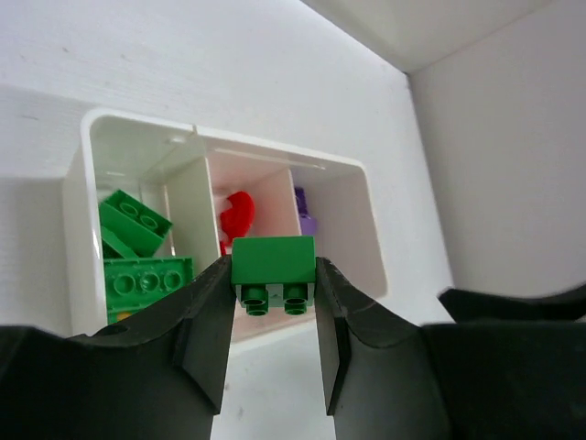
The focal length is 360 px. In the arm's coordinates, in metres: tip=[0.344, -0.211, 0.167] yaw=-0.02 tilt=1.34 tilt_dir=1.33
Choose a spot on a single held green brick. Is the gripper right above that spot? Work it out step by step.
Single held green brick: pixel (271, 260)
Spot straight below the gripper: (280, 264)
Error right in the image ≈ -0.012 m
Error up in the image ≈ -0.002 m
Image right, in the arm's axes = (cos(yaw), sin(yaw)) = (cos(-0.02), sin(-0.02)) = (1.000, -0.020)
Image up, in the arm's axes = (-sin(yaw), cos(yaw)) = (0.020, 1.000)
Move = error right × image right + error up × image up = -0.012 × (1.000, -0.020) + (-0.002) × (0.020, 1.000) = (-0.012, -0.002) m
Target = tip + move = (0.344, -0.211) + (-0.012, -0.002) = (0.332, -0.213) m
Length of the move = √((-0.012)² + (-0.002)²) = 0.012 m
Lined up (within 0.02 m)? 0.012 < 0.02, so yes
